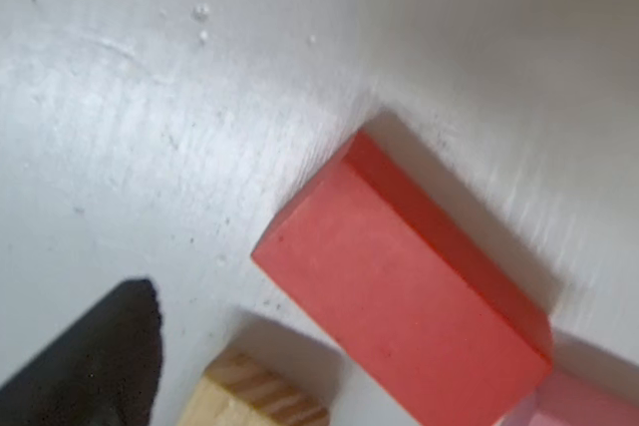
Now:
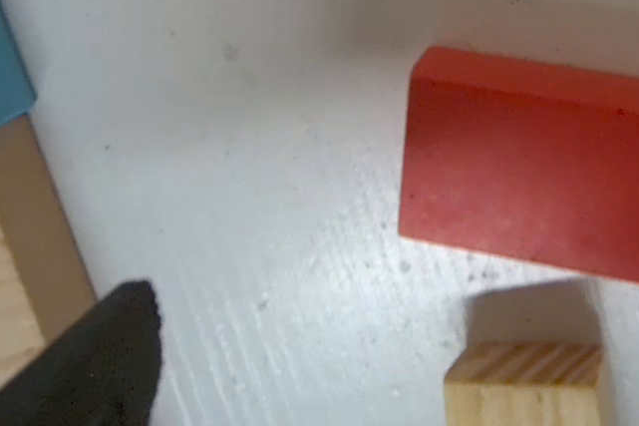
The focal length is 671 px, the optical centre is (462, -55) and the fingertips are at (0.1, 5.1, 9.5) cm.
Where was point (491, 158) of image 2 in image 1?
[359, 253]
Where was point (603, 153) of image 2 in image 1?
[438, 302]
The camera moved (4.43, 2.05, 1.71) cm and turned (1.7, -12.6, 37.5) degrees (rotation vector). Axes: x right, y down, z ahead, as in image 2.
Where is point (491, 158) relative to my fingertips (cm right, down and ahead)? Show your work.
In image 1: (359, 253)
Lens distortion: small
With the camera's turn undone = (359, 253) rotated by (-1.7, 12.6, -37.5) degrees = (720, 235)
Shift in x = 720 - 491 = 229 px
Pixels from centre = 720 - 462 = 258 px
Depth = (focal length * move right - pixels from centre * move ahead) / shift = (671 * 4.43 - 258 * 1.71) / 229 = (2972.53 - 441.18) / 229 = 2531.35 / 229 = 11.1 cm
Right of the camera: about 0.5 cm
Down from the camera: about 3.3 cm
From the fingertips = (right, down, depth) - fingertips = (0.5, 3.3, 11.1) - (0.1, 5.1, 9.5) = (0.4, -1.8, 1.6) cm
Between the fingers? no
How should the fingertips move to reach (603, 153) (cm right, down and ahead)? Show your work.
In image 1: (438, 302)
Lens distortion: small, but non-square pixels can throw off triangulation
Estimated depth: about 11.5 cm
Right of the camera: about 2.4 cm
Down from the camera: about 3.3 cm
From the fingertips = (right, down, depth) - fingertips = (2.4, 3.3, 11.5) - (0.1, 5.1, 9.5) = (2.3, -1.8, 2.0) cm
Between the fingers? no
